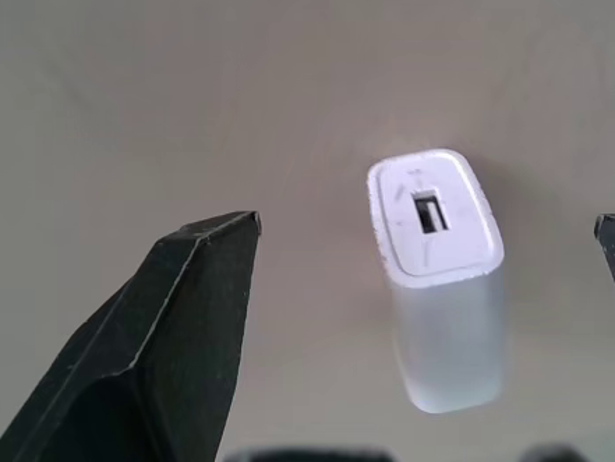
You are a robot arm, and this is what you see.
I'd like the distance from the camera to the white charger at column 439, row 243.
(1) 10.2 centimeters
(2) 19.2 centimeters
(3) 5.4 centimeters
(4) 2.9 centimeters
1
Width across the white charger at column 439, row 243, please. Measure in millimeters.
19 millimeters
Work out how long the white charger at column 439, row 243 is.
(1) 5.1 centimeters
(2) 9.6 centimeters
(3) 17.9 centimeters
1
